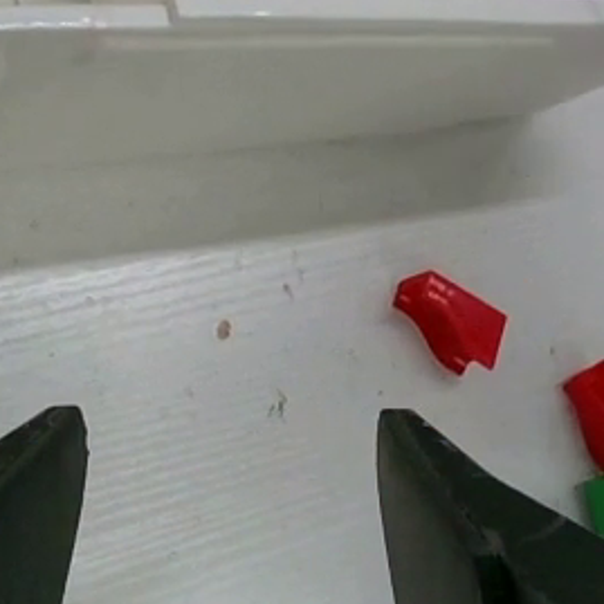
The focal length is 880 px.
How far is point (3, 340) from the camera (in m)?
0.217
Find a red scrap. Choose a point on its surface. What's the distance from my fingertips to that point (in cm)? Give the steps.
Where the fingertips would meet: pixel (242, 427), depth ~ 14.9 cm
Red scrap: pixel (459, 324), depth ~ 26.6 cm
Ahead = object depth - fingertip depth = 26.6 - 14.9 = 11.7 cm
Right of the fingertips ~ 6.1 cm
Down from the fingertips ~ -1.8 cm
Distance = sqrt(ahead**2 + right**2 + down**2) = sqrt(11.7**2 + 6.1**2 + (-1.8)**2) = 13.3 cm
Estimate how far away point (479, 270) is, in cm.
29.3
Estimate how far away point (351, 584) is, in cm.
25.0
